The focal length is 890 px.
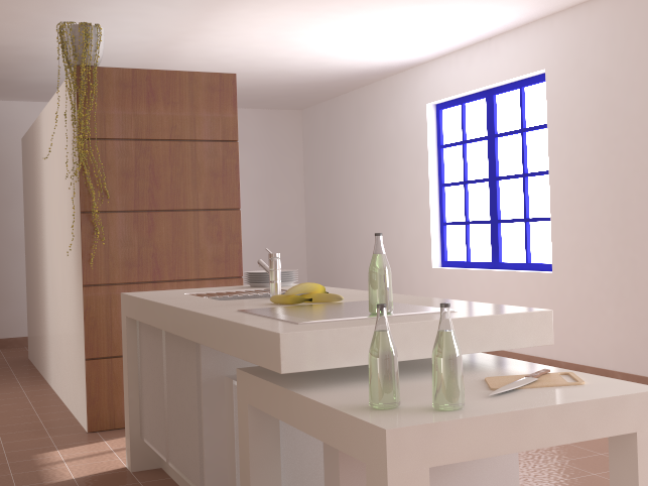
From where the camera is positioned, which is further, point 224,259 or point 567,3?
point 567,3

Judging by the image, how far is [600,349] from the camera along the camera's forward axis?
573cm

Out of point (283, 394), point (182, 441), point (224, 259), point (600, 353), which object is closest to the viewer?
point (283, 394)

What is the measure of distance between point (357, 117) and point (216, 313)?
6.44 metres

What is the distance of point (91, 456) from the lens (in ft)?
14.6

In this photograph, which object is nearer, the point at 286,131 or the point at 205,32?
the point at 205,32

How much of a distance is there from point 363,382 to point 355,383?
0.02 metres

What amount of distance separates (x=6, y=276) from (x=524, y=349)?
545 centimetres

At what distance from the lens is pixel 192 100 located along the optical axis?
5.20 meters

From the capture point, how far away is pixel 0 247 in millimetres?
9268

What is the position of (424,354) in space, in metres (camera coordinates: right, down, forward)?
(0.27, 0.29, 2.35)

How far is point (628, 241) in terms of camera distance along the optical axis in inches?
214

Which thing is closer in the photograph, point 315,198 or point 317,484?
point 317,484

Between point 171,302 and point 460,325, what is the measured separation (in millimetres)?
1371

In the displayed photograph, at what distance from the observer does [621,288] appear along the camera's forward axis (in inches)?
217

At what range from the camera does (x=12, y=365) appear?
7.92 meters

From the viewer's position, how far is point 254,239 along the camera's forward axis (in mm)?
10290

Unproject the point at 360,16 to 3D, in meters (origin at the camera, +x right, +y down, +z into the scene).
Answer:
(0.25, -1.53, 6.02)

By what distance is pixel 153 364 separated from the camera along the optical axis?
12.4ft

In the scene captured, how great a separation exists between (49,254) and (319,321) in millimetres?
4465

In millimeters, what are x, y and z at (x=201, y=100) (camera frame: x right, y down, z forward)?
(-708, -825, 5220)

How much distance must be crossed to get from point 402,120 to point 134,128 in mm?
3604

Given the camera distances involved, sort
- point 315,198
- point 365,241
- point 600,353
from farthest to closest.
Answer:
point 315,198 → point 365,241 → point 600,353
